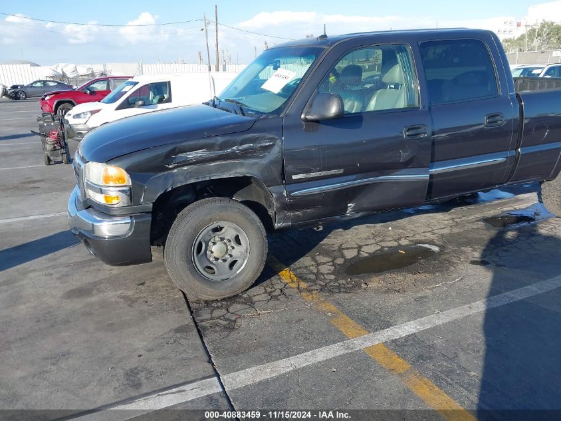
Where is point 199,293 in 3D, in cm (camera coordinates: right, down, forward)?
(-65, 67, 375)

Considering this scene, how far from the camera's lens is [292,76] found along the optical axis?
4055 mm

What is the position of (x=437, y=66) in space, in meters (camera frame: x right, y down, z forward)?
(1.46, -1.35, 4.37)

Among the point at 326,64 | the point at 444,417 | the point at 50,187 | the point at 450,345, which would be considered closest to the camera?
the point at 444,417

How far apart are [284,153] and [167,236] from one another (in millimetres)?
1165

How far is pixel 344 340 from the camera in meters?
3.22

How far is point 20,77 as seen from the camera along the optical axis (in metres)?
45.8

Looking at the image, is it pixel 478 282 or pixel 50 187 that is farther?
pixel 50 187

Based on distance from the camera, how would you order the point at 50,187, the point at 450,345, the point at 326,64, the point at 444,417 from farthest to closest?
1. the point at 50,187
2. the point at 326,64
3. the point at 450,345
4. the point at 444,417

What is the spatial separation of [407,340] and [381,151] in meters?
1.61

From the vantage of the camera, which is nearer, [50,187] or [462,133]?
[462,133]

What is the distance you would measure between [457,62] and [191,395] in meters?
3.78

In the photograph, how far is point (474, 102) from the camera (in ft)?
14.5

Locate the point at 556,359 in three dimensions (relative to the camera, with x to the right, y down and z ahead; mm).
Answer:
(1738, 939, 2946)

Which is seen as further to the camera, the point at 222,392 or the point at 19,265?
the point at 19,265

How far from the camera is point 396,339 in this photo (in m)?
3.22

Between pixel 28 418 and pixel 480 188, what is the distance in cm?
425

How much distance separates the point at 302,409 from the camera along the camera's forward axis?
2584mm

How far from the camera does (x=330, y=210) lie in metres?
4.00

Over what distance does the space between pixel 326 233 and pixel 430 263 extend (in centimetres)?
126

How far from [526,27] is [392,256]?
146 feet

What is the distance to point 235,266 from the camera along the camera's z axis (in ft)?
12.7

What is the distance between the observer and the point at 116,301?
385 cm
